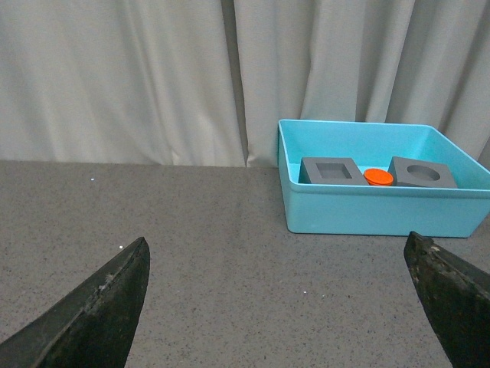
| the blue box at (318, 208) distance from fingertips | 36.2 centimetres |
